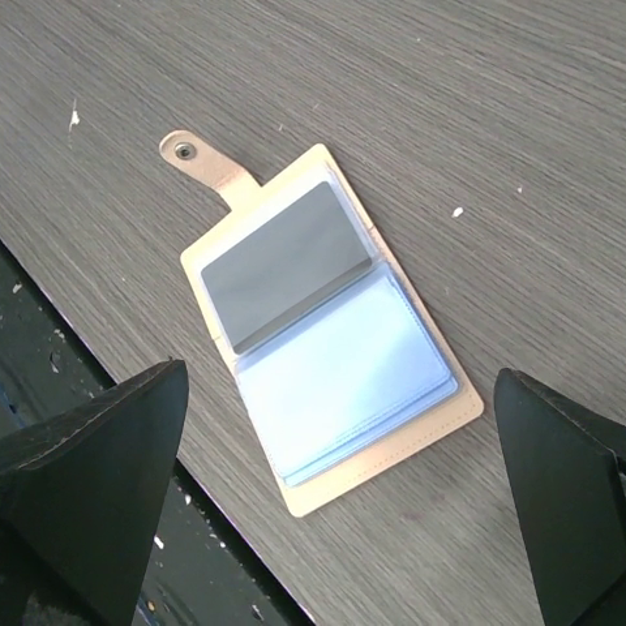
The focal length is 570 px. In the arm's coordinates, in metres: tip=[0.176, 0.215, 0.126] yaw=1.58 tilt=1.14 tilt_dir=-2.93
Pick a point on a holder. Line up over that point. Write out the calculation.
Holder: at (354, 350)
Where the gripper would land: (437, 402)
Error right in the image ≈ -0.038 m
Error up in the image ≈ 0.024 m
Image right, in the arm's axes = (cos(yaw), sin(yaw)) = (cos(1.58), sin(1.58)) = (-0.009, 1.000)
Image up, in the arm's axes = (-sin(yaw), cos(yaw)) = (-1.000, -0.009)
Move = error right × image right + error up × image up = -0.038 × (-0.009, 1.000) + 0.024 × (-1.000, -0.009) = (-0.024, -0.038) m
Goal = tip + move = (0.176, 0.215) + (-0.024, -0.038) = (0.152, 0.177) m
Distance to move = √((-0.024)² + (-0.038)²) = 0.045 m
Lined up before moving (within 0.02 m)? 0.045 ≥ 0.02, so no
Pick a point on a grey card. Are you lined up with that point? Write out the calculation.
Grey card: at (283, 261)
Where the gripper would land: (437, 402)
Error right in the image ≈ -0.075 m
Error up in the image ≈ 0.072 m
Image right, in the arm's axes = (cos(yaw), sin(yaw)) = (cos(1.58), sin(1.58)) = (-0.009, 1.000)
Image up, in the arm's axes = (-sin(yaw), cos(yaw)) = (-1.000, -0.009)
Move = error right × image right + error up × image up = -0.075 × (-0.009, 1.000) + 0.072 × (-1.000, -0.009) = (-0.071, -0.076) m
Goal = tip + move = (0.176, 0.215) + (-0.071, -0.076) = (0.105, 0.139) m
Distance to move = √((-0.071)² + (-0.076)²) = 0.104 m
Lined up (within 0.02 m)? 0.104 ≥ 0.02, so no
